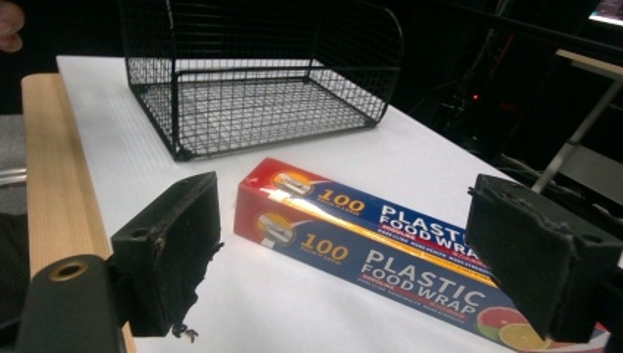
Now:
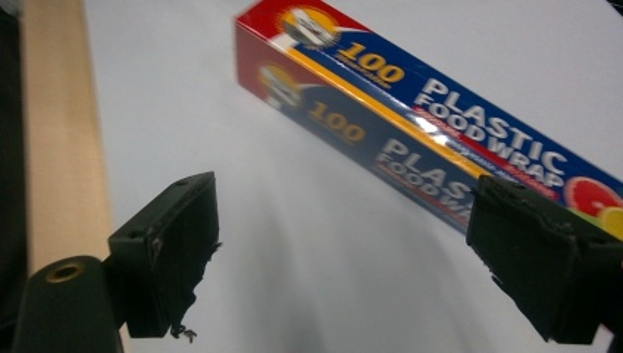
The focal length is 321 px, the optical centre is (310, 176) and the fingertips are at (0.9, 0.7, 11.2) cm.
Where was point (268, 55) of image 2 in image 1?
[267, 205]
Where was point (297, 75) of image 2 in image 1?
[291, 216]
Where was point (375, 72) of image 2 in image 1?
[345, 206]
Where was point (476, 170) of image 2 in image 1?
[436, 259]
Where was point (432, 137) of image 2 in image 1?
[398, 242]
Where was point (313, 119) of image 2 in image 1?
[305, 250]
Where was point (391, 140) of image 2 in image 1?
[370, 251]
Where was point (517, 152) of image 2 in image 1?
[455, 243]
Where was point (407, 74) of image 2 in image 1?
[366, 204]
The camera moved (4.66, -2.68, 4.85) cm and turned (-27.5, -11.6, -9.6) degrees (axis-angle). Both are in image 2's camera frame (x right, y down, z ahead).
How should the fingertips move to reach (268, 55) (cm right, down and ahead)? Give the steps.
Match in image 1: (267, 205)
Lens distortion: small
With the camera's turn undone = (267, 205) rotated by (27.5, 11.6, 9.6) degrees = (342, 42)
Shift in x = 342 - 268 = 74 px
Pixels from centre = 342 - 310 = 32 px
Depth = (focal length * move right - pixels from centre * move ahead) / shift = (321 * 4.66 - 32 * 4.85) / 74 = (1495.86 - 155.2) / 74 = 1340.66 / 74 = 18.1 cm
Right of the camera = (x - centre x) * depth / focal length = (268 - 310) * 18.1 / 321 = -2.4 cm
Down from the camera = (y - centre y) * depth / focal length = (55 - 176) * 18.1 / 321 = -6.8 cm
From the fingertips = (right, down, depth) - fingertips = (-2.4, -6.8, 18.1) - (0.9, 0.7, 11.2) = (-3.3, -7.5, 6.9) cm
Is that point where the fingertips would close? no
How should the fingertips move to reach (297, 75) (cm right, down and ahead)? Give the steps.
Match in image 1: (291, 216)
Lens distortion: small
With the camera's turn undone = (291, 216) rotated by (27.5, 11.6, 9.6) degrees = (365, 58)
Shift in x = 365 - 297 = 68 px
Pixels from centre = 365 - 310 = 55 px
Depth = (focal length * move right - pixels from centre * move ahead) / shift = (321 * 4.66 - 55 * 4.85) / 68 = (1495.86 - 266.75) / 68 = 1229.11 / 68 = 18.1 cm
Right of the camera = (x - centre x) * depth / focal length = (297 - 310) * 18.1 / 321 = -0.7 cm
Down from the camera = (y - centre y) * depth / focal length = (75 - 176) * 18.1 / 321 = -5.7 cm
From the fingertips = (right, down, depth) - fingertips = (-0.7, -5.7, 18.1) - (0.9, 0.7, 11.2) = (-1.6, -6.4, 6.9) cm
Is that point where the fingertips would close? no
